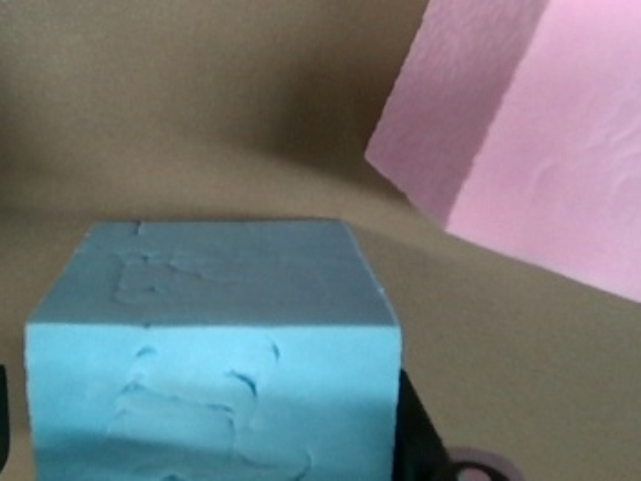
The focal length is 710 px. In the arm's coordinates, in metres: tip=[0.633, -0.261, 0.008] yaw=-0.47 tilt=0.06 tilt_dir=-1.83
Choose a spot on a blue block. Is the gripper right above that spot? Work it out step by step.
Blue block: pixel (210, 398)
Going straight down, the gripper lands at: (187, 415)
Offset right in the picture ≈ 0.007 m
Offset up in the picture ≈ 0.029 m
Picture right, in the arm's axes = (cos(yaw), sin(yaw)) = (cos(-0.47), sin(-0.47)) = (0.892, -0.453)
Picture up, in the arm's axes = (-sin(yaw), cos(yaw)) = (0.453, 0.892)
Move = offset right × picture right + offset up × picture up = 0.007 × (0.892, -0.453) + 0.029 × (0.453, 0.892) = (0.019, 0.023) m
New position = tip + move = (0.633, -0.261) + (0.019, 0.023) = (0.652, -0.238) m
Length of the move = √(0.019² + 0.023²) = 0.030 m
Lined up (within 0.02 m)? 0.030 ≥ 0.02, so no
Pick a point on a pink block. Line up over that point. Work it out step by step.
Pink block: pixel (629, 157)
Going straight down, the gripper lands at: (187, 415)
Offset right in the picture ≈ 0.072 m
Offset up in the picture ≈ 0.067 m
Picture right, in the arm's axes = (cos(yaw), sin(yaw)) = (cos(-0.47), sin(-0.47)) = (0.892, -0.453)
Picture up, in the arm's axes = (-sin(yaw), cos(yaw)) = (0.453, 0.892)
Move = offset right × picture right + offset up × picture up = 0.072 × (0.892, -0.453) + 0.067 × (0.453, 0.892) = (0.095, 0.027) m
New position = tip + move = (0.633, -0.261) + (0.095, 0.027) = (0.728, -0.234) m
Length of the move = √(0.095² + 0.027²) = 0.099 m
Lined up already (within 0.02 m)? 0.099 ≥ 0.02, so no
